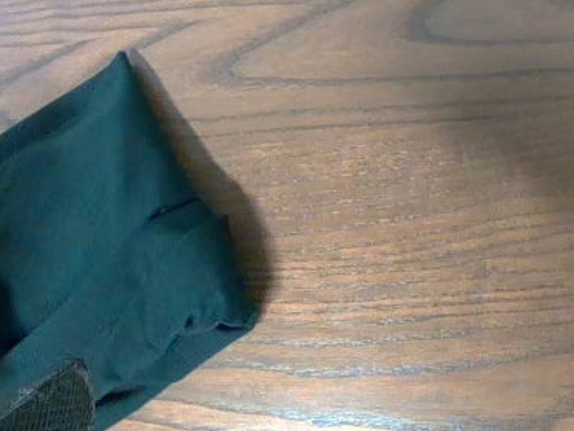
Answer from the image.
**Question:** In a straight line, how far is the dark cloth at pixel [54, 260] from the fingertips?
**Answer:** The dark cloth at pixel [54, 260] is located 298 millimetres from the end effector's fingertips.

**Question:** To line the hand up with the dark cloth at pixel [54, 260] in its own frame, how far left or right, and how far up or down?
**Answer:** Aligning the claw with the dark cloth at pixel [54, 260] in the gripper's frame takes 187 millimetres to the left and 90 millimetres down.

